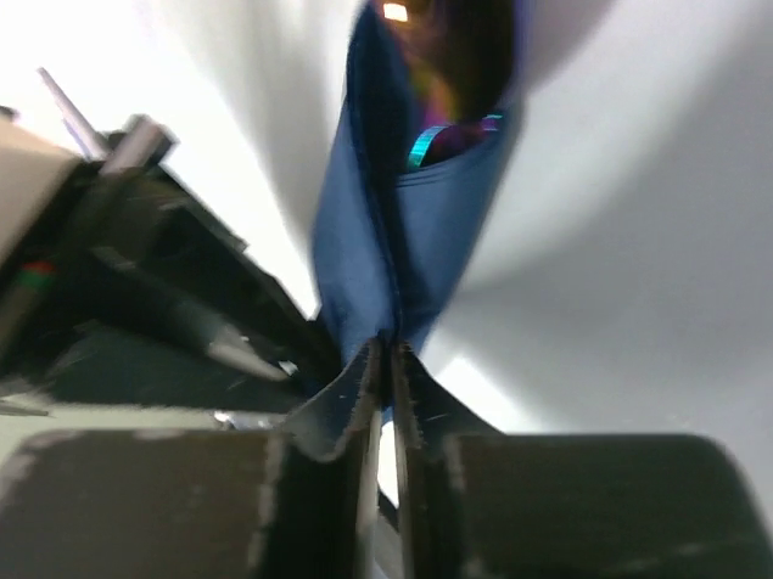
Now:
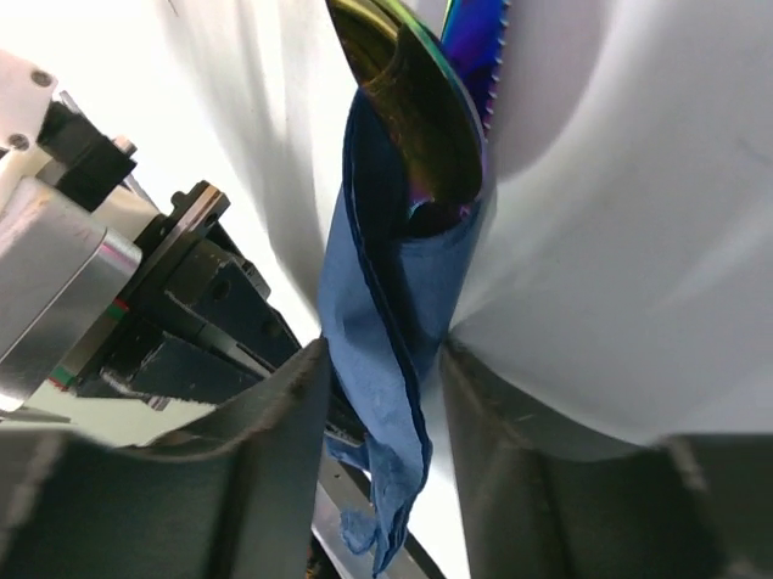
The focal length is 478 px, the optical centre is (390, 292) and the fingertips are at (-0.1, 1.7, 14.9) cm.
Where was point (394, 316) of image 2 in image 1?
[392, 256]
